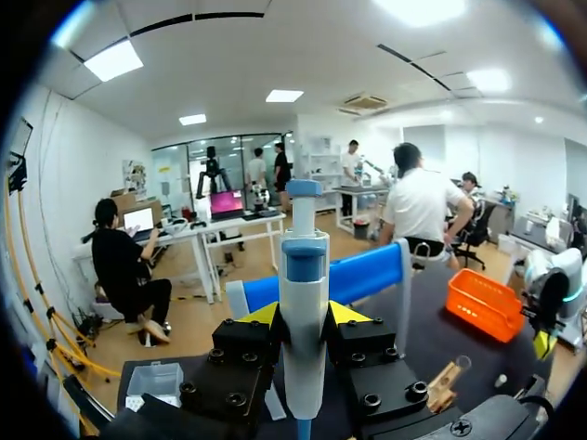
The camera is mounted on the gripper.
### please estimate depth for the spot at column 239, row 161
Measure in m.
5.334 m

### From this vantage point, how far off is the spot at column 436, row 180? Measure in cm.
105.8 cm

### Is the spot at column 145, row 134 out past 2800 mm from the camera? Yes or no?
yes

